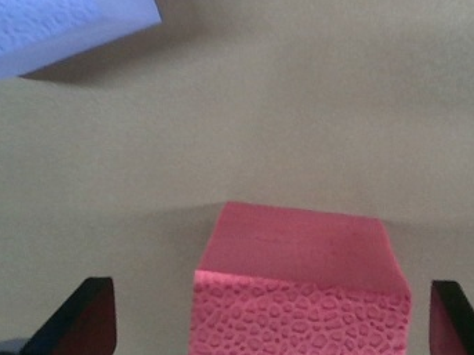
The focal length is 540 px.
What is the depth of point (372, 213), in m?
0.204
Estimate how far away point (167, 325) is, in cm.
21.1
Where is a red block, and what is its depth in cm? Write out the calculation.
Pixel: (300, 317)
Endpoints: (190, 316), (406, 334)
Size in the image = √((406 − 190)² + (334 − 316)²) = 217 px
Real size ≈ 5.9 cm
Distance = focal length × real size ÷ size in the image = 540 × 5.9 ÷ 217 = 14.7 cm
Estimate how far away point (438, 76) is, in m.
0.196
